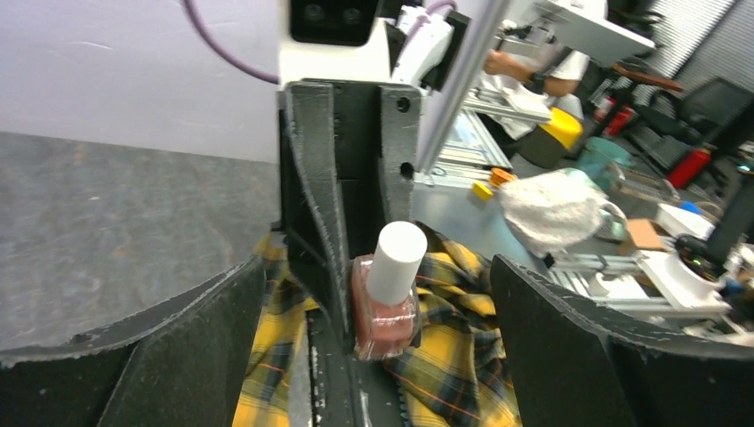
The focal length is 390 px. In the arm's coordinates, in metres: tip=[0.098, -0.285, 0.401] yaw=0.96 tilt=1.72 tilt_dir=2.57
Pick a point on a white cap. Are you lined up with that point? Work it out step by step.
White cap: at (396, 262)
Where the gripper would land, going straight down: (378, 262)
Error right in the picture ≈ 0.001 m
Error up in the picture ≈ -0.020 m
Picture right, in the arm's axes = (cos(yaw), sin(yaw)) = (cos(0.96), sin(0.96)) = (0.574, 0.819)
Picture up, in the arm's axes = (-sin(yaw), cos(yaw)) = (-0.819, 0.574)
Move = error right * picture right + error up * picture up = 0.001 * (0.574, 0.819) + (-0.020) * (-0.819, 0.574) = (0.017, -0.011) m
Goal = tip + move = (0.098, -0.285) + (0.017, -0.011) = (0.115, -0.296) m
Distance to move = sqrt(0.017^2 + (-0.011)^2) = 0.02025 m
Lined up (within 0.02 m)? 0.02025 >= 0.02, so no
